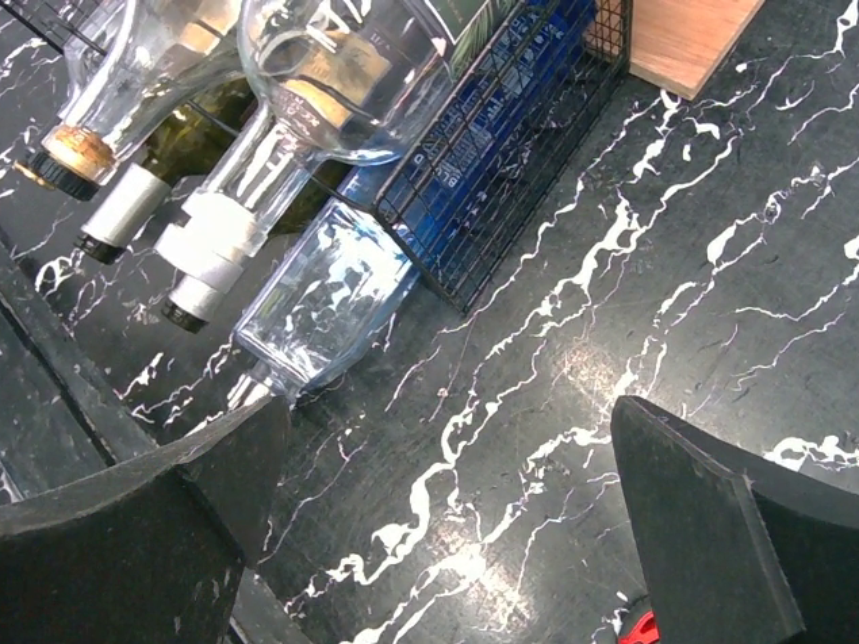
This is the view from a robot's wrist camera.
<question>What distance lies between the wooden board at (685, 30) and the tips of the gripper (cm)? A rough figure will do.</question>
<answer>About 34 cm.</answer>
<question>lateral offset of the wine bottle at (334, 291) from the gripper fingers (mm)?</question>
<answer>63 mm to the left.</answer>
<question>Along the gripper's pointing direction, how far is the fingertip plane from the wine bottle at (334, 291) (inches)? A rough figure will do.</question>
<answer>About 6 in.</answer>
